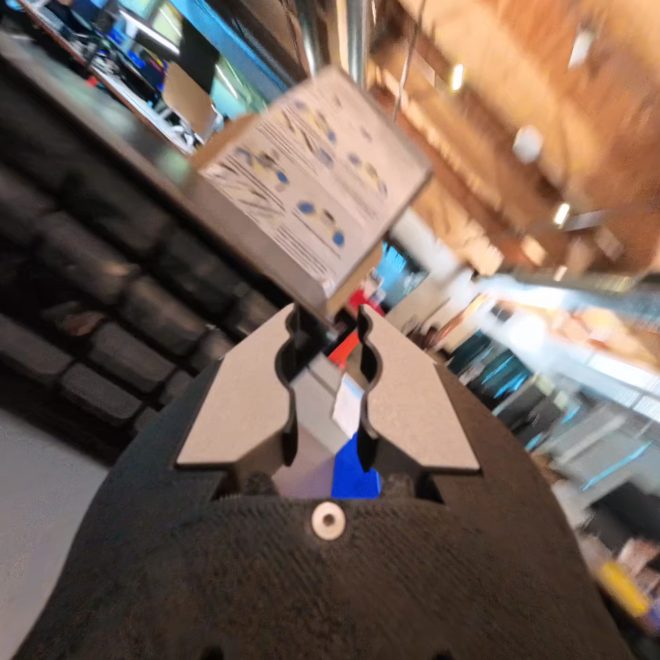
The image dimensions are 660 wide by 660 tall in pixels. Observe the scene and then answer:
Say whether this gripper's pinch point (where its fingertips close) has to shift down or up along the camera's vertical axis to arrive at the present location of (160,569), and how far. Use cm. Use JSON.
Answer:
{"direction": "down", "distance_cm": 5.2}

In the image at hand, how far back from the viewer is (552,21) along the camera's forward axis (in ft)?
7.423

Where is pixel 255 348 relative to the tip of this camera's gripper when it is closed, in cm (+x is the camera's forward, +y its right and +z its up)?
(-5.4, -2.7, -2.1)

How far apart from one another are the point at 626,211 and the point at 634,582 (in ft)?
11.309

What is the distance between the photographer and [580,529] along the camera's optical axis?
3.025 metres

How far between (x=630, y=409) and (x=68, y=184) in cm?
734.3

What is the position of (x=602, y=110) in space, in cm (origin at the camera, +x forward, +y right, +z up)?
(249.7, 245.4, 198.2)

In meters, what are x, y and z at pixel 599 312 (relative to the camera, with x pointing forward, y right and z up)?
(4.247, 4.131, 0.266)

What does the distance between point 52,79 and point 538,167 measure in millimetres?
4830

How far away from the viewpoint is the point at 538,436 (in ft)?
3.832

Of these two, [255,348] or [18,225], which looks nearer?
[255,348]

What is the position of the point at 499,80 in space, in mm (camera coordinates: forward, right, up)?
(2694, 1654, 2430)

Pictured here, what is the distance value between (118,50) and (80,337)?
383.4cm

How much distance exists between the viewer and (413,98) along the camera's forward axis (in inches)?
151.76

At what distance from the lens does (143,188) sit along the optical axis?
0.561 ft

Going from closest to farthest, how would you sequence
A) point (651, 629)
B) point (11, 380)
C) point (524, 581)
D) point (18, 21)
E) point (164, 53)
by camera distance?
point (524, 581)
point (11, 380)
point (164, 53)
point (18, 21)
point (651, 629)

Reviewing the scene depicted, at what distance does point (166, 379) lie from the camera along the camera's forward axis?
8.62 inches

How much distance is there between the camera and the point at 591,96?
247.3cm

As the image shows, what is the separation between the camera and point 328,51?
159.23 inches

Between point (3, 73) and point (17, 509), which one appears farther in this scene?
point (17, 509)

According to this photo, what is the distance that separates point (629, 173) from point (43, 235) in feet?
14.231

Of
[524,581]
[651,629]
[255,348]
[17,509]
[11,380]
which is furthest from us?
[651,629]

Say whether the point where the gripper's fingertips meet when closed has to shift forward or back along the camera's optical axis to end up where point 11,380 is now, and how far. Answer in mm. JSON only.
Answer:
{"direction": "forward", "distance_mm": 57}

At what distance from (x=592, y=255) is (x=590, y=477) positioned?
12.333 ft

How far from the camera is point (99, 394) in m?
0.215

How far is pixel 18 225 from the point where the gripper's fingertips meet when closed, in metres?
0.212

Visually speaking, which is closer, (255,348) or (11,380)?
(255,348)
